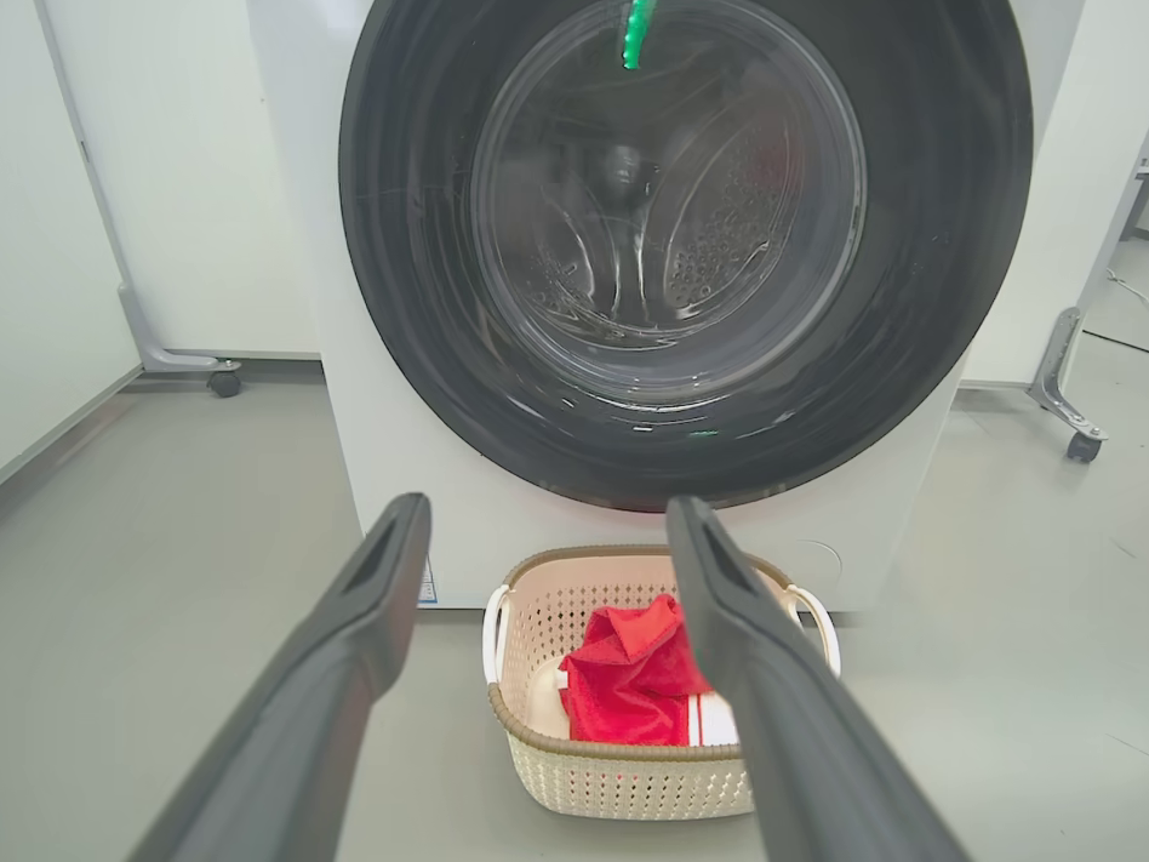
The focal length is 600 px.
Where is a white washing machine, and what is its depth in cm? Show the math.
Pixel: (659, 199)
Edges: (315, 300), (992, 300)
Size in pixels = 992 - 315 = 677 px
Real size ≈ 49.1 cm
Distance = focal length · real size / size in pixels = 600 · 49.1 / 677 = 43.5 cm
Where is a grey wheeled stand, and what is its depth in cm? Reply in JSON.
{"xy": [1090, 435], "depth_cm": 95.8}
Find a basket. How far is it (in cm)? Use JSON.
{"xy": [611, 781], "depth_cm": 40.9}
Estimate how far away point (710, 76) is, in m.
0.419
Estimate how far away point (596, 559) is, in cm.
57.4
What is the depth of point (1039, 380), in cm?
107.2
